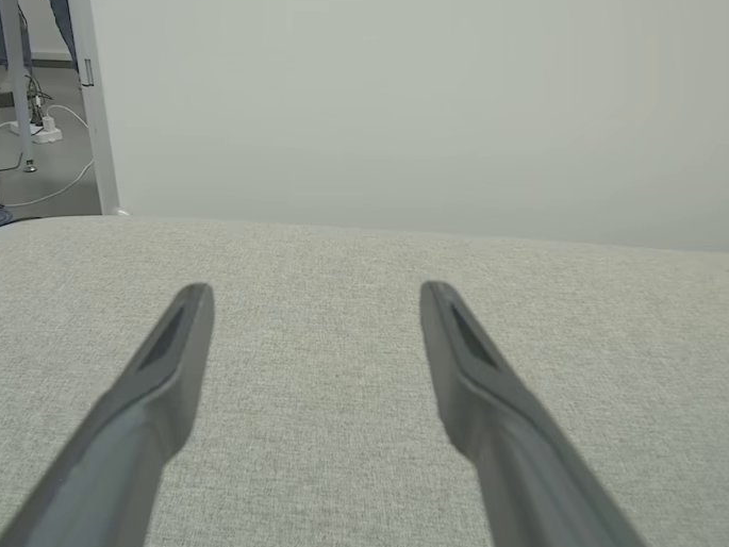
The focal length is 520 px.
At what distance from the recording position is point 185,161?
27.51 inches

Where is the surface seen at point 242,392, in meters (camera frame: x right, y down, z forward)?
(-0.068, 0.066, 0.283)

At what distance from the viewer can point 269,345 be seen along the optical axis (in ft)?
1.041

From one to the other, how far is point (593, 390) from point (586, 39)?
474 mm

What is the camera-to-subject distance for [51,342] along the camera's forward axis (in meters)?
0.301

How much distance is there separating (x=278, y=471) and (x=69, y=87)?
8.650ft

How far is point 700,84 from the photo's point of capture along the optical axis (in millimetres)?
656

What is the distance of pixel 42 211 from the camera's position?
1.258 meters

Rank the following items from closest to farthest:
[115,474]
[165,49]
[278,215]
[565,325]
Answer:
[115,474], [565,325], [165,49], [278,215]

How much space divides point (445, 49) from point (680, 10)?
25.8cm

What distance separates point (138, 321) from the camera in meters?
0.324

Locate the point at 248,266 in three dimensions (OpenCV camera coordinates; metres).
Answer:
(-0.091, -0.006, 0.399)

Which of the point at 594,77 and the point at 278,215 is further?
the point at 278,215

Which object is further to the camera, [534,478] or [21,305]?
[21,305]

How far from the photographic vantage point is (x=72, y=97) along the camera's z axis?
216.1 cm

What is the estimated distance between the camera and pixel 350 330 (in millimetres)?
338

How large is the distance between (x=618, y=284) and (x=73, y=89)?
2.551m

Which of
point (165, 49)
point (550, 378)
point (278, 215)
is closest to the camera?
point (550, 378)

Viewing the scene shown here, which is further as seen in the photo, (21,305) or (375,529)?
(21,305)

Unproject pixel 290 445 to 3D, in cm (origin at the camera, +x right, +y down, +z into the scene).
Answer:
(-3.7, 8.5, 25.7)

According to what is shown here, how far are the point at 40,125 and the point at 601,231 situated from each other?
1874 millimetres

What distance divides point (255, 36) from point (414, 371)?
1.596ft

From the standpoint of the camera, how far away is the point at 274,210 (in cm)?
73.7
